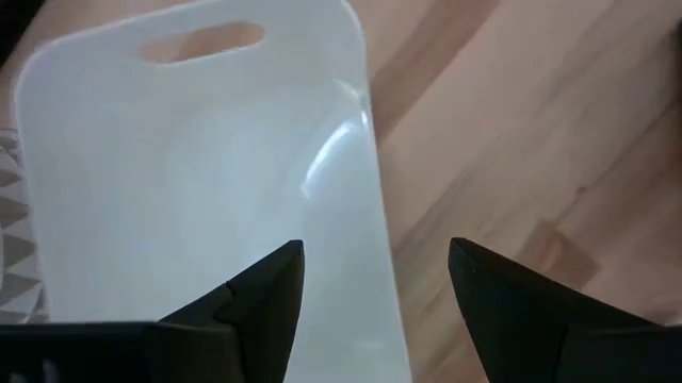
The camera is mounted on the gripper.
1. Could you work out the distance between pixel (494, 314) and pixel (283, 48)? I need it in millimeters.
~181 mm
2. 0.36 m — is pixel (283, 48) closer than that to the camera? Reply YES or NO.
YES
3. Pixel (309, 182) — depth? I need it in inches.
~7.9 in
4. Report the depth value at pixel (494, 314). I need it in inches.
~3.1 in
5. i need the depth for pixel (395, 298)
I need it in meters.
~0.197 m
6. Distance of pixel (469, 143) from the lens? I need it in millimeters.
~188 mm
